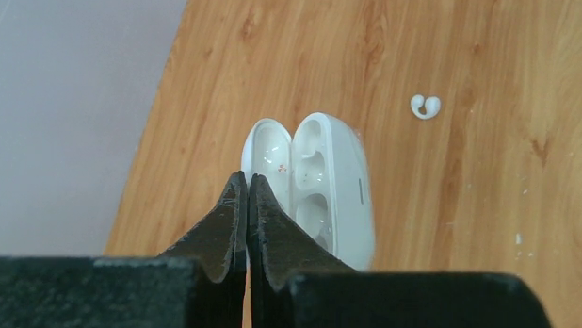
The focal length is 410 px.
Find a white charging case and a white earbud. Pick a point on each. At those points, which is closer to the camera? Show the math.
White charging case: at (314, 164), depth: about 15.2 cm
White earbud: at (432, 102), depth: about 37.8 cm
Compare the depths: 15.2 < 37.8
Closer: white charging case
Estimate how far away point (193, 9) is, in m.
0.659
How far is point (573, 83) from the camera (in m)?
0.331
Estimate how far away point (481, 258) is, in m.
0.327
